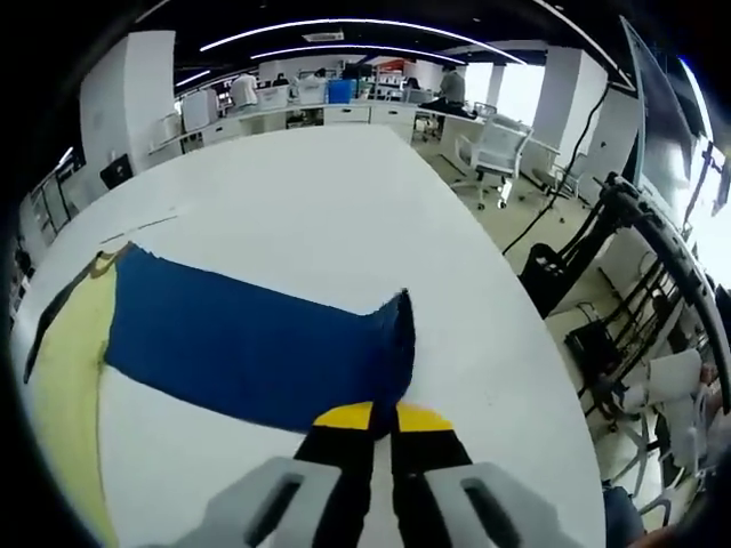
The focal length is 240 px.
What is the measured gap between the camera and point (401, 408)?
0.098m

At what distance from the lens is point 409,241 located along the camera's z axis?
0.811ft

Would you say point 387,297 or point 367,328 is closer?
point 367,328

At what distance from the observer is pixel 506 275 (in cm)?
22.3

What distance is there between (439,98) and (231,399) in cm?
267.6

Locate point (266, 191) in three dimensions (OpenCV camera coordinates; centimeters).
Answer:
(-17.4, -15.6, 32.2)

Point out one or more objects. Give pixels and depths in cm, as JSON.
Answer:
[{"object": "blue sleeve", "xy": [251, 348], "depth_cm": 15.0}]

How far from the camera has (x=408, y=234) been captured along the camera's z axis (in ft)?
0.838

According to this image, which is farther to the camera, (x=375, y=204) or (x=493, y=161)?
(x=493, y=161)

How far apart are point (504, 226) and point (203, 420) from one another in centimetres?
224.4

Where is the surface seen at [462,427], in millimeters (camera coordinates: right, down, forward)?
(52, 85, 127)

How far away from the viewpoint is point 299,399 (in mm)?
131

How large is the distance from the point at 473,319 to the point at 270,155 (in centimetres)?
54.8

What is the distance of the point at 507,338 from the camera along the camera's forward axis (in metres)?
0.173

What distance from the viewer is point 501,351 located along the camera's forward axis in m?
0.165

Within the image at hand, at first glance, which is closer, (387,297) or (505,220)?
(387,297)

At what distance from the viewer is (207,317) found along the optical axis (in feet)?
0.537

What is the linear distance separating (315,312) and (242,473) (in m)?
0.127
